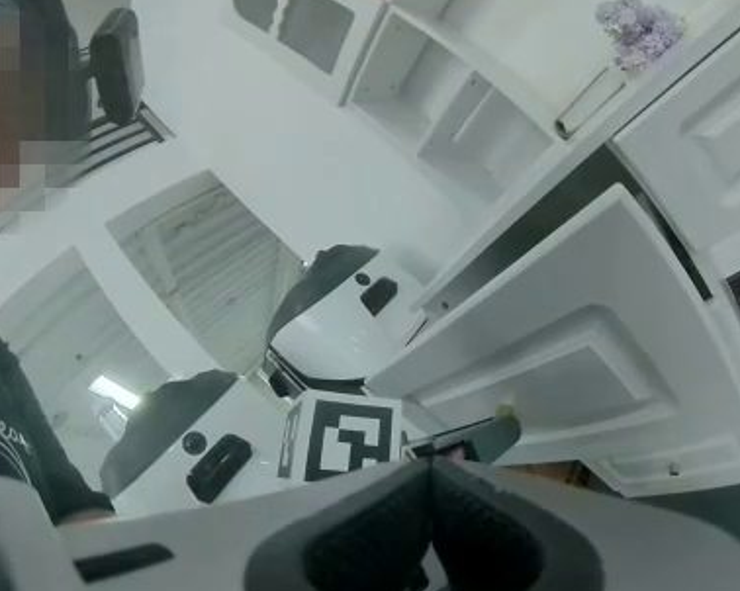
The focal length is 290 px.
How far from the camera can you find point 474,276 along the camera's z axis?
15.32 inches

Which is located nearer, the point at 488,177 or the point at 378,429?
the point at 378,429

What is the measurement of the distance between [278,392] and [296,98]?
4.097 feet

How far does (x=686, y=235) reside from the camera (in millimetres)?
187

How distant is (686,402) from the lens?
0.400ft

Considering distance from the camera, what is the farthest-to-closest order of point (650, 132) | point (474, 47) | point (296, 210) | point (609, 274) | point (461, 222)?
point (296, 210)
point (461, 222)
point (474, 47)
point (650, 132)
point (609, 274)

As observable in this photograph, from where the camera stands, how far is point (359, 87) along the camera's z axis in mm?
715

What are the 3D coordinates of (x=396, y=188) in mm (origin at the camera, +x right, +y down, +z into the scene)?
(96, -427, 1151)

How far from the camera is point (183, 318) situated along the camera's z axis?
3243mm

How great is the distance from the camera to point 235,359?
5073 millimetres

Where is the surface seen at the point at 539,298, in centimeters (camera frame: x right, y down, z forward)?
(10.8, 0.1, 16.9)

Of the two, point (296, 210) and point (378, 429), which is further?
point (296, 210)

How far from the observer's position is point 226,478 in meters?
0.565

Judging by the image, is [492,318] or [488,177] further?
[488,177]

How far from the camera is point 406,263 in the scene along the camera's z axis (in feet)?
4.391

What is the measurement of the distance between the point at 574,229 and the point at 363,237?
52.15 inches

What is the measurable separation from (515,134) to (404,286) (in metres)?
0.617

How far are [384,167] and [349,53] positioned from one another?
50.6 cm

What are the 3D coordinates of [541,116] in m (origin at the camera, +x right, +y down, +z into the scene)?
(0.335, -0.381, 0.496)

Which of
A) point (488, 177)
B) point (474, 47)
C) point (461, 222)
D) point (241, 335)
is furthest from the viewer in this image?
point (241, 335)

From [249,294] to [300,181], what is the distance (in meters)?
3.238

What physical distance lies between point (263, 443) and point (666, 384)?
0.772m

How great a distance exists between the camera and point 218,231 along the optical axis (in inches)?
112.80
